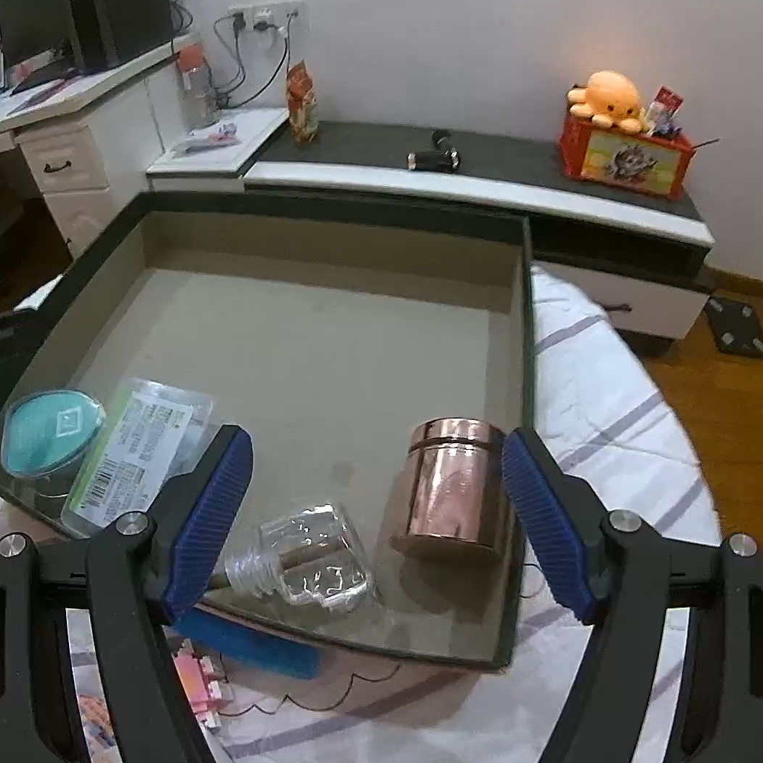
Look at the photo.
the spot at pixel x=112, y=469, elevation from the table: 30 mm
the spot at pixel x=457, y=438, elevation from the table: 42 mm
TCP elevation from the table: 81 mm
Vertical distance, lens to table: 201 mm
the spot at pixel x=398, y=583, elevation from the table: 0 mm
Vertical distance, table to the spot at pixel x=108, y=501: 30 mm
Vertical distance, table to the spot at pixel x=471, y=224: 44 mm
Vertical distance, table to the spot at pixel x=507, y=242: 38 mm
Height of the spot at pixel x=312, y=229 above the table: 28 mm
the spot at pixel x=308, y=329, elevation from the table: 0 mm
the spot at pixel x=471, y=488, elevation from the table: 41 mm
